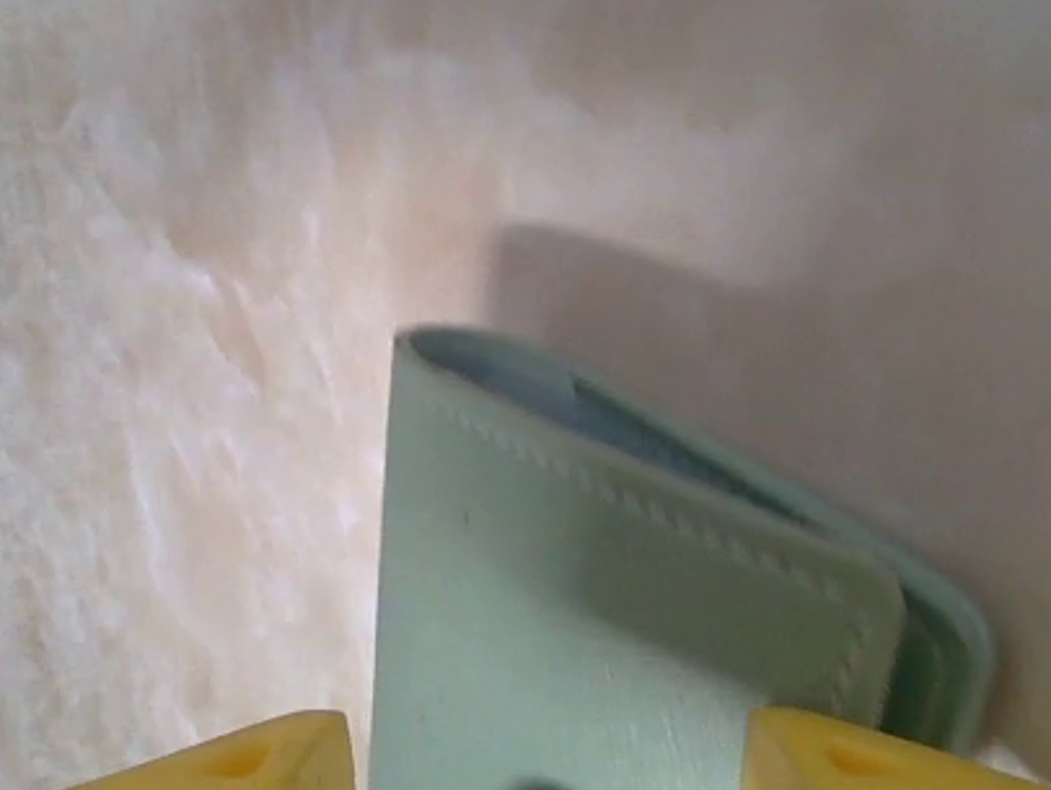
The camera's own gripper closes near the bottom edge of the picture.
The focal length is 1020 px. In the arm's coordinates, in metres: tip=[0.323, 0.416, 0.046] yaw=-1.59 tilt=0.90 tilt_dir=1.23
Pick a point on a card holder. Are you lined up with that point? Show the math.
Card holder: at (594, 622)
Going straight down, the gripper lands at: (636, 716)
Offset right in the image ≈ -0.006 m
Offset up in the image ≈ 0.008 m
Image right, in the arm's axes = (cos(yaw), sin(yaw)) = (cos(-1.59), sin(-1.59)) = (-0.019, -1.000)
Image up, in the arm's axes = (-sin(yaw), cos(yaw)) = (1.000, -0.019)
Move = offset right · image right + offset up · image up = -0.006 · (-0.019, -1.000) + 0.008 · (1.000, -0.019) = (0.008, 0.006) m
Target = tip + move = (0.323, 0.416) + (0.008, 0.006) = (0.331, 0.422) m
Distance to move = √(0.008² + 0.006²) = 0.010 m
Lined up (within 0.02 m)? 0.010 < 0.02, so yes
